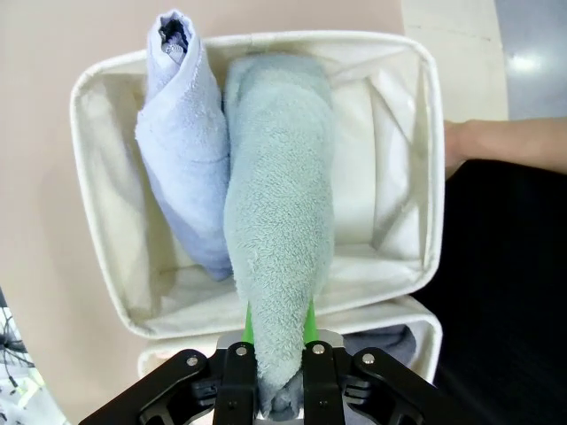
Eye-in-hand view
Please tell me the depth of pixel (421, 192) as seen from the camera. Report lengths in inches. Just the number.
11.2
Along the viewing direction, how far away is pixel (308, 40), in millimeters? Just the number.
205
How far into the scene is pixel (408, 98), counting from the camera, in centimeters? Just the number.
26.4
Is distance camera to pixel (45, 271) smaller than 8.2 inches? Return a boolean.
False
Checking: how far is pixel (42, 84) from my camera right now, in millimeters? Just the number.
287
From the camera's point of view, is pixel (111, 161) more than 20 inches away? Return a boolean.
False
